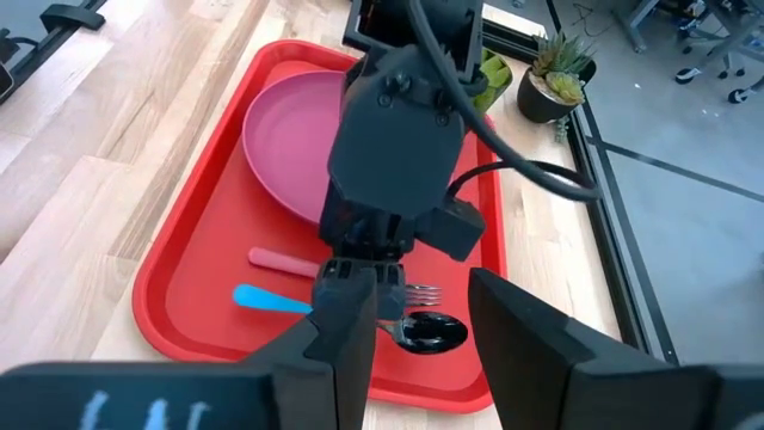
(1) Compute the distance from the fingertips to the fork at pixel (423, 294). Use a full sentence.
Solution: From the end effector fingertips to the fork at pixel (423, 294) it is 11.3 in.
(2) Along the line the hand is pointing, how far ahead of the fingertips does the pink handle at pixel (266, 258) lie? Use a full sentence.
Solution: Projected onto the approach axis, the distance from the fingertips to the pink handle at pixel (266, 258) comes to 9.4 in.
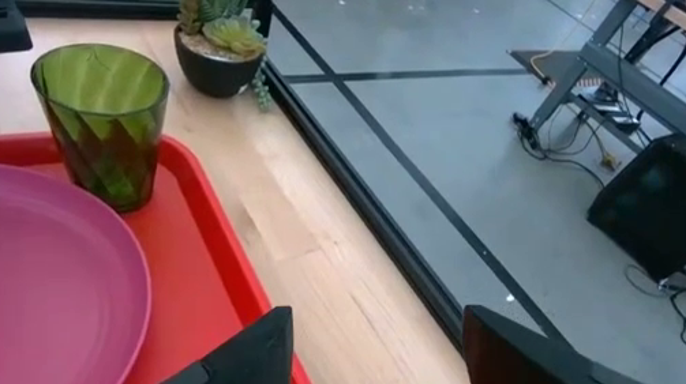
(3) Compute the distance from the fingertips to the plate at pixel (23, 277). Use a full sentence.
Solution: From the end effector fingertips to the plate at pixel (23, 277) it is 12.3 in.
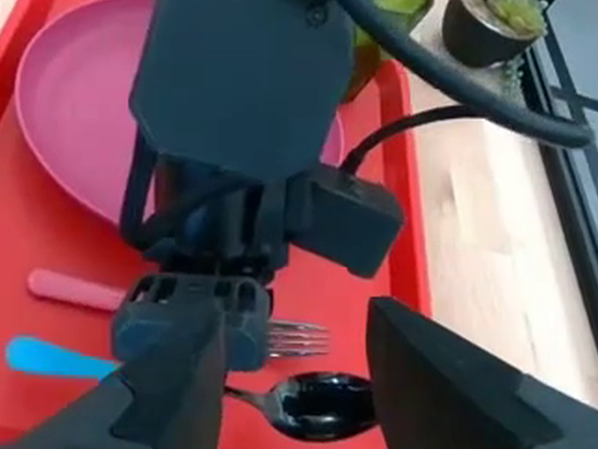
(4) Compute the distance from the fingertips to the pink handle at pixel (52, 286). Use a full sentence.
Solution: From the end effector fingertips to the pink handle at pixel (52, 286) it is 11.6 in.
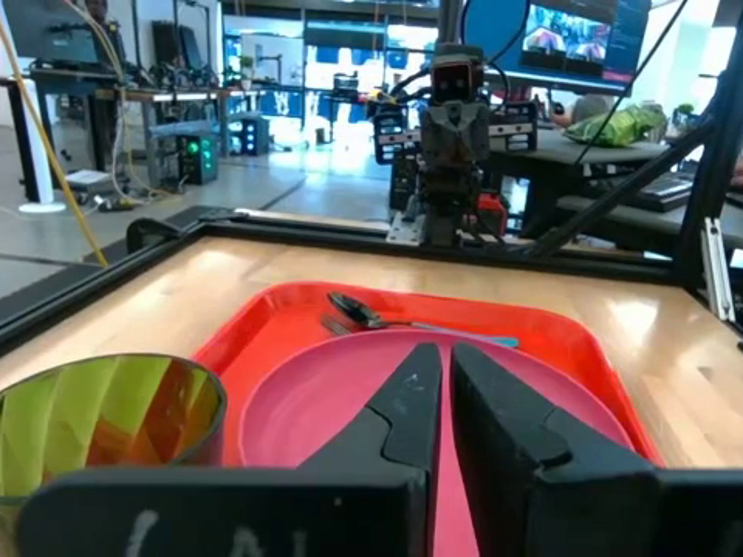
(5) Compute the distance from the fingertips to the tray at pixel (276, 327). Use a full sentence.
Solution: From the end effector fingertips to the tray at pixel (276, 327) it is 16.6 in.
